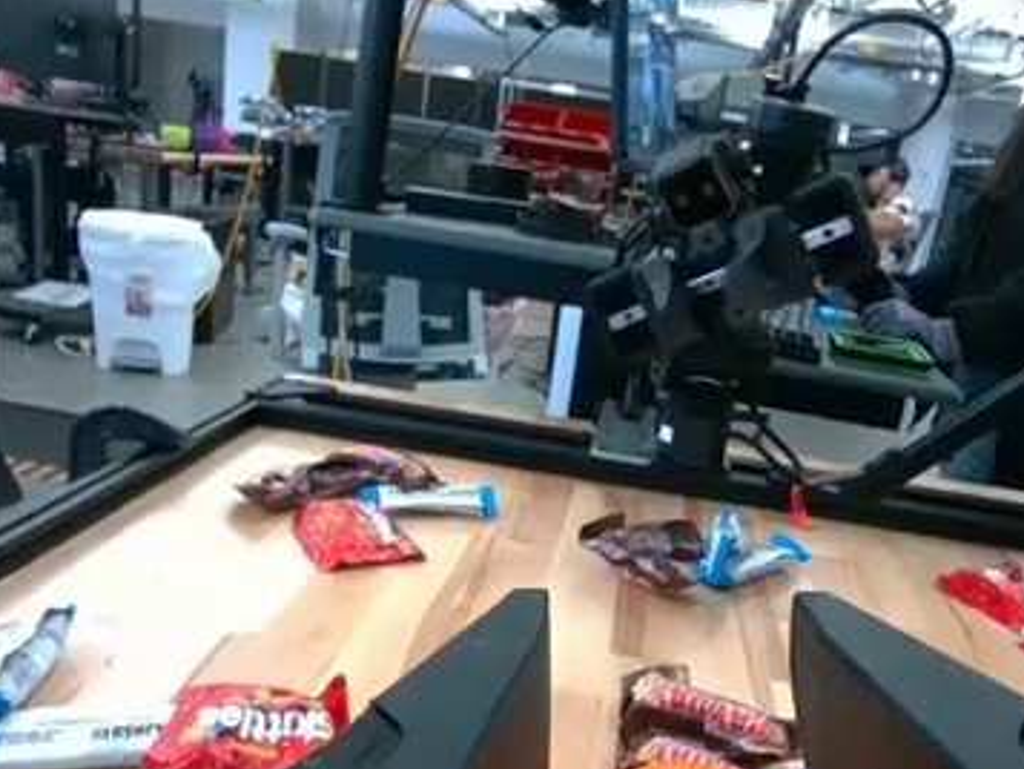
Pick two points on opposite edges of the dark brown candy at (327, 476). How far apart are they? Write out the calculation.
Physical size ≈ 12.6 cm
Edge pixels: (242, 490), (421, 462)
Size in the image = sqrt((421 - 242)^2 + (490 - 462)^2) = 181 px
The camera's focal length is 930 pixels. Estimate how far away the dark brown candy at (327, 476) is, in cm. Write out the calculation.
Depth = focal length * physical size / size in the image = 930 * 12.6 / 181 = 64.7 cm
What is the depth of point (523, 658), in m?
0.085
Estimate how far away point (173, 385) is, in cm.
364.4
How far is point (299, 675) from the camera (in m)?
0.434
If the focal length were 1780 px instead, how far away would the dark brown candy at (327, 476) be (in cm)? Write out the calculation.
Depth = focal length * physical size / size in the image = 1780 * 12.6 / 181 = 123.9 cm
